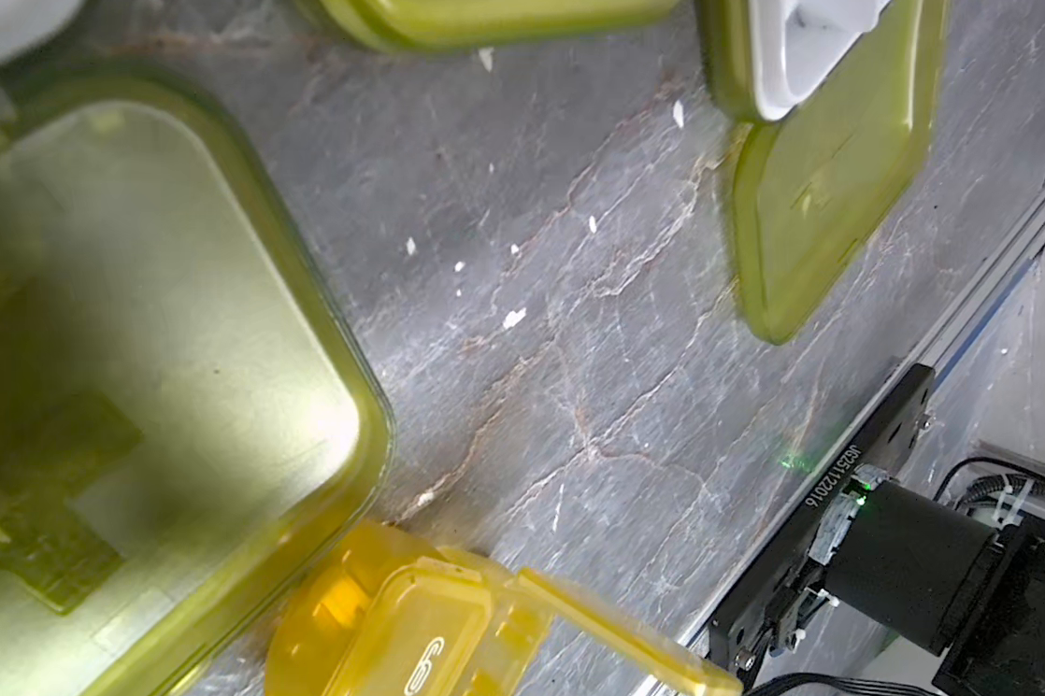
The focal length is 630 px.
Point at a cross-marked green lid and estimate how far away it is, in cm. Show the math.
Position in the image: (824, 172)
Edges: (737, 273), (947, 0)
Apparent size = √((947 - 737)² + (273 - 0)²) = 344 px
Real size ≈ 10.1 cm
Depth = focal length × real size / apparent size = 630 × 10.1 / 344 = 18.5 cm
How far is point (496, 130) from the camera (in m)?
0.110
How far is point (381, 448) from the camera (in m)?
0.109
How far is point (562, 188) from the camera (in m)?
0.125
